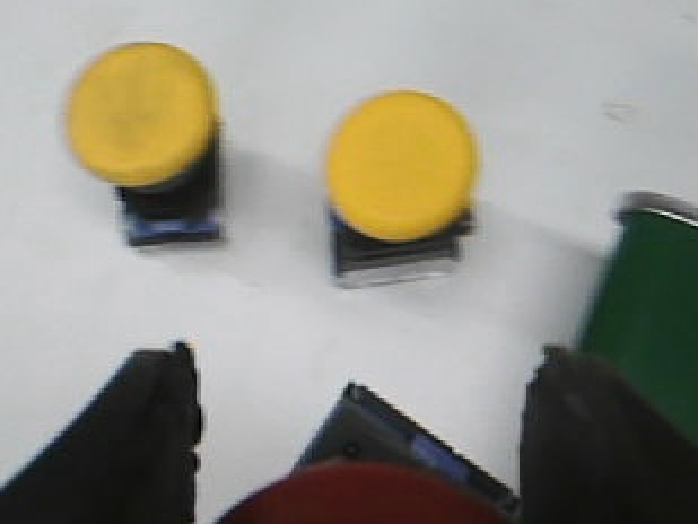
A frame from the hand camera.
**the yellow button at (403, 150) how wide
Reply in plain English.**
Best guess: 1.4 inches.

